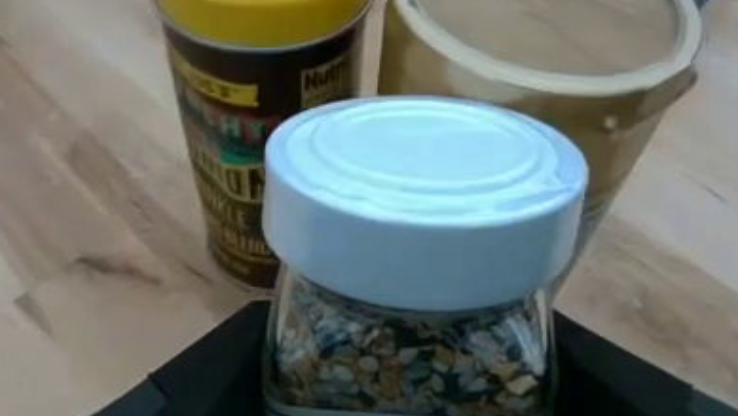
(1) Depth of the white-lidded jar @ (x=425, y=206) from the viewer?
(A) 7.0 cm (B) 31.4 cm (C) 3.3 cm (D) 14.9 cm
Solution: A
(2) Which one is more distant from the lens: pixel (x=397, y=173) or pixel (x=209, y=238)?
(A) pixel (x=397, y=173) (B) pixel (x=209, y=238)
Solution: B
(3) For the log: distance between pixel (x=346, y=245) and the white-lidded jar @ (x=425, y=206)?
(A) 2.2 cm (B) 1.0 cm
Solution: B
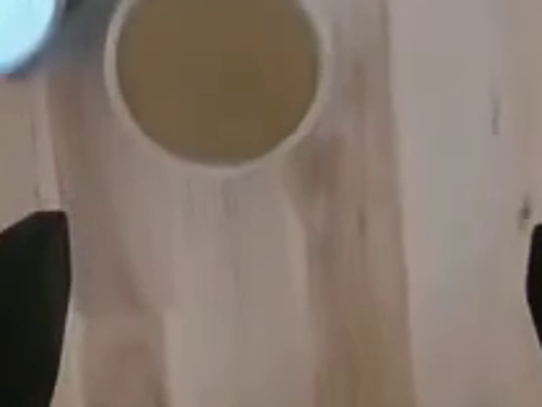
(4) Depth of the tan-lidded jar @ (x=214, y=58) from the viewer?
(A) 21.3 cm (B) 10.5 cm (C) 15.0 cm (D) 7.4 cm
Solution: A
(5) Which one is more distant from the lens: pixel (x=251, y=267) or pixel (x=199, y=63)?
(A) pixel (x=251, y=267) (B) pixel (x=199, y=63)
Solution: A
(6) For the log: distance between pixel (x=467, y=345) and the tan-lidded jar @ (x=214, y=58)?
(A) 7.2 cm (B) 4.3 cm (C) 11.8 cm (D) 19.5 cm
Solution: D
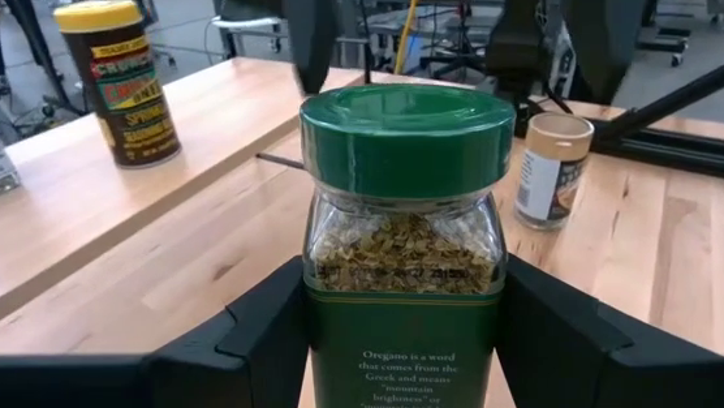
(7) Depth of the green-lidded jar @ (x=405, y=254) from the viewer?
(A) 25.0 cm (B) 7.8 cm (C) 4.4 cm (D) 14.0 cm
Solution: B
(8) Which one is more distant from the lens: pixel (x=486, y=107) or pixel (x=59, y=254)?
(A) pixel (x=486, y=107) (B) pixel (x=59, y=254)
Solution: B
(9) For the log: distance between the green-lidded jar @ (x=405, y=254) and pixel (x=462, y=180)?
Solution: 1.7 cm.
